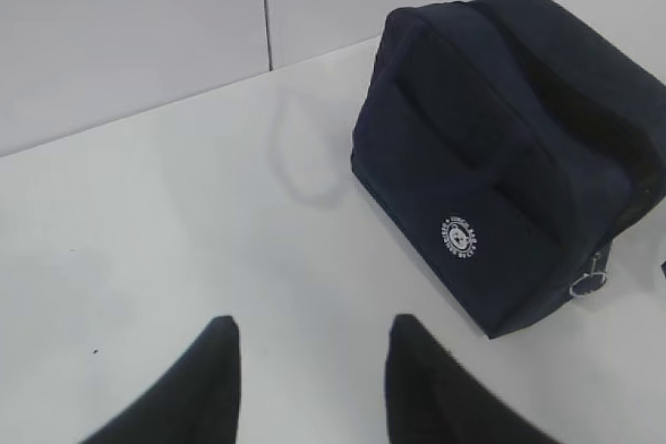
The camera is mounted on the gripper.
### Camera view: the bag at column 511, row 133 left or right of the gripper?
Right.

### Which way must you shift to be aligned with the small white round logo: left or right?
Right.

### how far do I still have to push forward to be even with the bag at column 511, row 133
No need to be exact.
24 centimetres.

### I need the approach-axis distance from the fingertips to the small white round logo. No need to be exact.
29 centimetres.

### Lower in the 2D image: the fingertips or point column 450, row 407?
Point column 450, row 407.

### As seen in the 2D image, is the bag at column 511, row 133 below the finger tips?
No.

